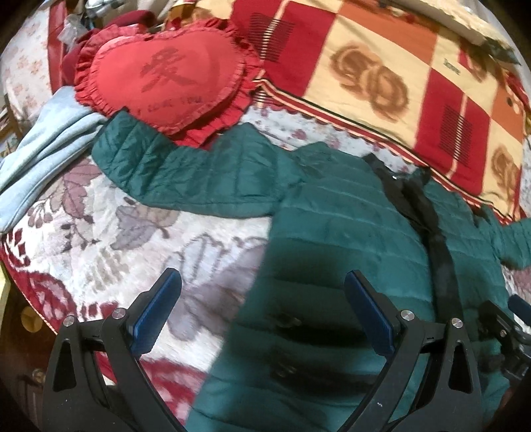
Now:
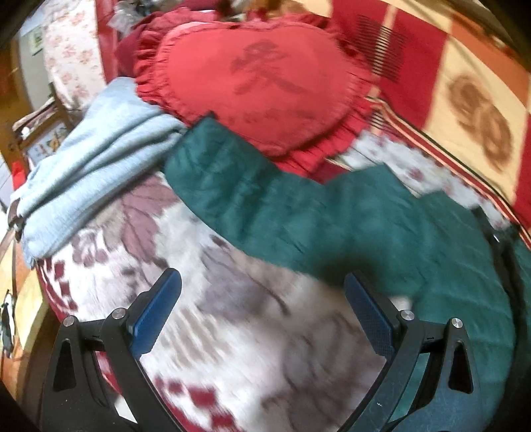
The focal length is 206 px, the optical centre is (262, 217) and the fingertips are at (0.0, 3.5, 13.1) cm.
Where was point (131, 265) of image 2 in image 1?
[68, 221]
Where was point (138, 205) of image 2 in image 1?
[73, 179]
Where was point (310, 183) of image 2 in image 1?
[196, 151]
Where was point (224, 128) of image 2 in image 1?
[133, 117]
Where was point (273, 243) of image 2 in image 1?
[164, 193]
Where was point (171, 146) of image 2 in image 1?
[96, 135]
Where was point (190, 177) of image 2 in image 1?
[108, 154]
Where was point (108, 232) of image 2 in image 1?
[53, 200]
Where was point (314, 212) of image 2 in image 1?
[194, 168]
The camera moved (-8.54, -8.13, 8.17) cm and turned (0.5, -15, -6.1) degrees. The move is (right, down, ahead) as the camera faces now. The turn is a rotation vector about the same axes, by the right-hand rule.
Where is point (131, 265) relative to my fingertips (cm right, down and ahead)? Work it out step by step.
Match in image 1: (68, 221)
Lens distortion: too large to triangulate
Depth ≈ 21.3 cm
Right of the camera ≈ -16.4 cm
Down from the camera ≈ 6.0 cm
Offset = (right, down, depth) - fingertips = (-16.4, 6.0, 21.3) - (0.0, 3.5, 13.1) = (-16.4, 2.5, 8.2) cm
If I closed now, would that point be between the fingertips? no
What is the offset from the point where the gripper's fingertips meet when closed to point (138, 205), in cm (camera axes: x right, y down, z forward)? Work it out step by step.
Match in image 1: (73, 179)
Lens distortion: too large to triangulate
Depth ≈ 24.3 cm
Right of the camera ≈ -17.0 cm
Down from the camera ≈ -1.7 cm
Offset = (right, down, depth) - fingertips = (-17.0, -1.7, 24.3) - (0.0, 3.5, 13.1) = (-17.0, -5.2, 11.2) cm
If I closed now, would that point be between the fingertips? no
